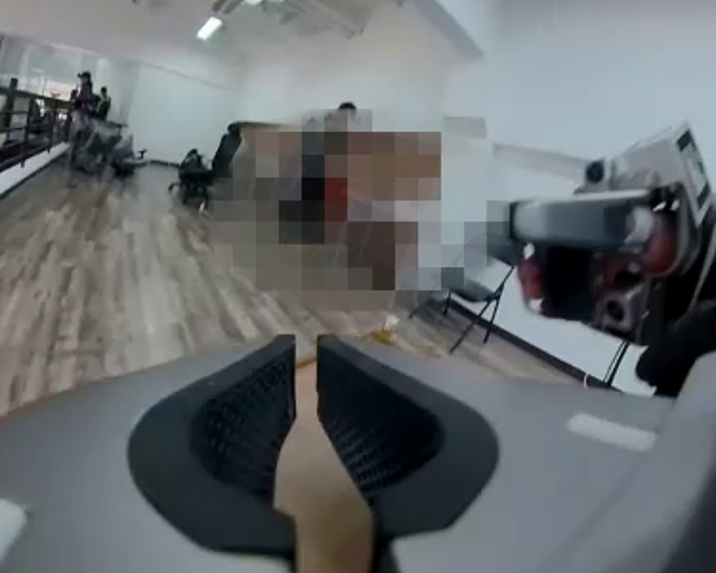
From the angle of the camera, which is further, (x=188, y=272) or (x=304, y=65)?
(x=304, y=65)

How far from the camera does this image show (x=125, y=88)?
3490mm

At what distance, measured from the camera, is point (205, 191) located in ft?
11.367

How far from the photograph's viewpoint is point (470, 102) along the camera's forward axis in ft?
6.429

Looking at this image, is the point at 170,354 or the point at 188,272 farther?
the point at 188,272

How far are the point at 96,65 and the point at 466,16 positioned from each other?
20.874 feet

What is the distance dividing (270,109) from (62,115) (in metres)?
3.997

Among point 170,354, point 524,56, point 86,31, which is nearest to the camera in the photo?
point 170,354

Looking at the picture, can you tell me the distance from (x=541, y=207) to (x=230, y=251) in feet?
8.294

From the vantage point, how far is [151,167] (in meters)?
4.337

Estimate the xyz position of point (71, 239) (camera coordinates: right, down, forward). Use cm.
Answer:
(-200.2, -18.8, 143.1)

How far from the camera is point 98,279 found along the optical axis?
4.219ft

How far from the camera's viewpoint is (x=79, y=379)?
0.802 m

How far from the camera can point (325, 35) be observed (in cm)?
309.7

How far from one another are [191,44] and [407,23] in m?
4.549

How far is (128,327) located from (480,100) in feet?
9.079

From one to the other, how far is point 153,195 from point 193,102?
9.654ft

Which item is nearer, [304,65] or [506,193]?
[506,193]

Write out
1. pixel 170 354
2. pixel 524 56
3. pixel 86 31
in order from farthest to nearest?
pixel 86 31
pixel 524 56
pixel 170 354

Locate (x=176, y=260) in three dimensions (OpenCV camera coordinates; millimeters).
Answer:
(-1324, -130, 1870)

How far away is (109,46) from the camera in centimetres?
284.2

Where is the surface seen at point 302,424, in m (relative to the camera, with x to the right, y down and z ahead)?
(-0.063, 0.175, 0.358)

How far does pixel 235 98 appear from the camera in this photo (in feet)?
15.394
